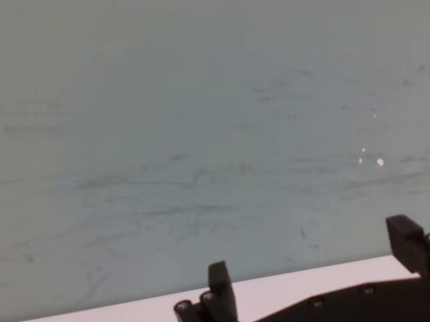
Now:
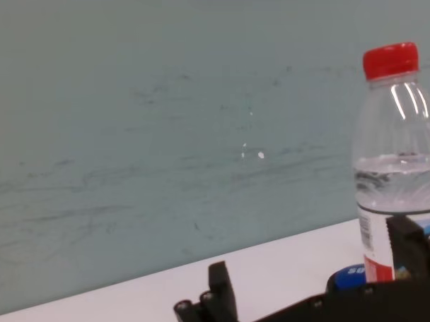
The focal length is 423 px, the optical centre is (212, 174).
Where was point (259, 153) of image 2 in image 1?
[379, 160]
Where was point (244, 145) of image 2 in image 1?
[363, 149]
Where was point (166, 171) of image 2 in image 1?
[277, 172]
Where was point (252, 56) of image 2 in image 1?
[382, 52]
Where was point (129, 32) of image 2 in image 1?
[254, 22]
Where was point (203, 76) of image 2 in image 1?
[326, 72]
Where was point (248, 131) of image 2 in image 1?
[369, 135]
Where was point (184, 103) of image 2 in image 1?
[303, 101]
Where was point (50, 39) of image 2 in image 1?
[174, 27]
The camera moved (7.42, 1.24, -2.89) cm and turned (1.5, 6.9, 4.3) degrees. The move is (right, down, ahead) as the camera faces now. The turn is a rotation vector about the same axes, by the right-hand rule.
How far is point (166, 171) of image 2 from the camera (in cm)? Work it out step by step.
In image 1: (277, 172)
Lens distortion: small
With the camera's turn undone = (277, 172) rotated by (-1.5, -6.9, -4.3) degrees = (226, 180)
Disparity in x = 226 - 166 = 60 px
Pixels from centre = 226 - 212 = 14 px
Depth = (focal length · move right - pixels from centre · move ahead) / disparity = (423 · 7.42 - 14 · (-2.89)) / 60 = (3138.66 - (-40.46)) / 60 = 3179.12 / 60 = 53.0 cm
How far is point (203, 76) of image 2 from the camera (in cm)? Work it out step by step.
In image 1: (326, 72)
Lens distortion: small
With the camera's turn undone = (326, 72) rotated by (-1.5, -6.9, -4.3) degrees = (265, 80)
Disparity in x = 265 - 203 = 62 px
Pixels from centre = 265 - 212 = 53 px
Depth = (focal length · move right - pixels from centre · move ahead) / disparity = (423 · 7.42 - 53 · (-2.89)) / 62 = (3138.66 - (-153.17)) / 62 = 3291.83 / 62 = 53.1 cm
